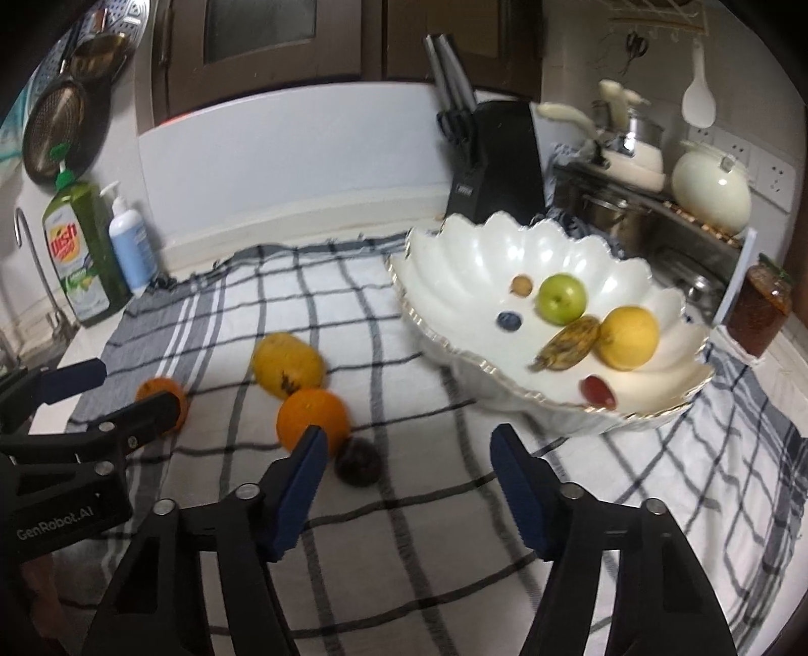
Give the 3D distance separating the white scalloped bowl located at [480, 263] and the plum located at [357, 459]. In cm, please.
24.9
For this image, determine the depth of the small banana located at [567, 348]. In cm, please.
21.0
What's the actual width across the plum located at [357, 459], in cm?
2.7
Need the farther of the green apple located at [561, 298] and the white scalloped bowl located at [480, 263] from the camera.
white scalloped bowl
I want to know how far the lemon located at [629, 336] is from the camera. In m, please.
0.199
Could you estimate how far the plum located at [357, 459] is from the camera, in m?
0.162
